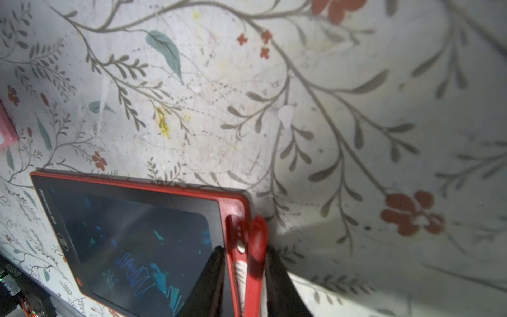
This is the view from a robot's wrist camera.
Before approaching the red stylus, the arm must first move 5 mm right and 16 mm up.
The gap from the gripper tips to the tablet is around 83 mm.
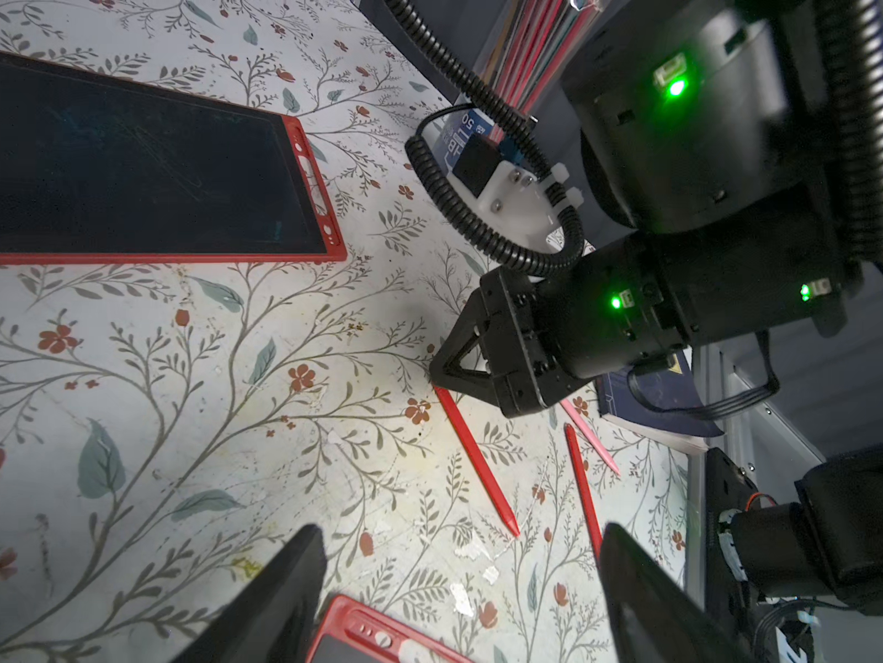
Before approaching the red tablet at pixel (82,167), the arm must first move 212 mm left and 71 mm up.
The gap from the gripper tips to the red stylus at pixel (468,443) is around 160 mm.
